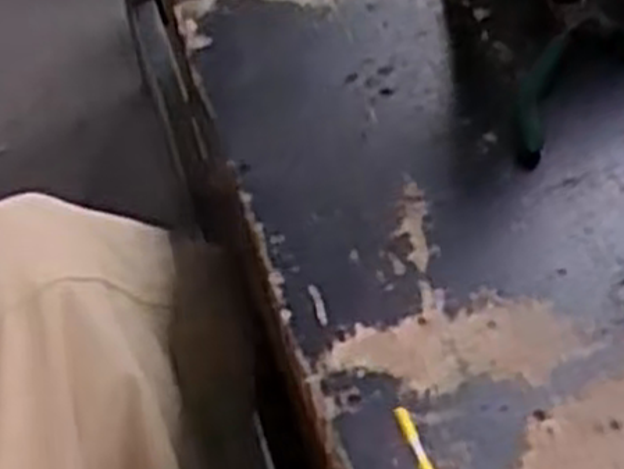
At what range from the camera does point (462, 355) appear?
432mm

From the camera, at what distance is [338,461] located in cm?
39.6

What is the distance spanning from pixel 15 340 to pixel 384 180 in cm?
18.3

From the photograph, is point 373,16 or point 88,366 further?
point 373,16

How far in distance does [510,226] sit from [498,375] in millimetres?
95

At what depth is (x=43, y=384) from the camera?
44.4cm

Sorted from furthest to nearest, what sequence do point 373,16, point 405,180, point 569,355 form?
point 373,16
point 405,180
point 569,355

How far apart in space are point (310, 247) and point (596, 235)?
12.7cm

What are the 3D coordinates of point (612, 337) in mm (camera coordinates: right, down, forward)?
(120, 41, 436)

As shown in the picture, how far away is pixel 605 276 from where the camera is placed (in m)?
0.465

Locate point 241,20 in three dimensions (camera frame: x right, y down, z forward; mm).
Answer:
(-40, -123, 656)

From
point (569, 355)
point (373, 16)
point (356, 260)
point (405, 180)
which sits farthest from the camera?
point (373, 16)

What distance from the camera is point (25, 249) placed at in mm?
473

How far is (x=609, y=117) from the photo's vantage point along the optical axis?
558 millimetres

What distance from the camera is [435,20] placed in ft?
2.086

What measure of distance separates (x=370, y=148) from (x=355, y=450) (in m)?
0.202

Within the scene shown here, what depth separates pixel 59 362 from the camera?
1.477ft

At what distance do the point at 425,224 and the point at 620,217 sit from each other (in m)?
0.090

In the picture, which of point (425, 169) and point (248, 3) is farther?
point (248, 3)

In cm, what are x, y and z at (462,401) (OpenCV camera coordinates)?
(5.6, 6.3, 41.3)

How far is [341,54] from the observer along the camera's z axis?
609 mm

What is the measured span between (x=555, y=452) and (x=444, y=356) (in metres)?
0.062

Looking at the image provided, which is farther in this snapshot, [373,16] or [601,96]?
[373,16]
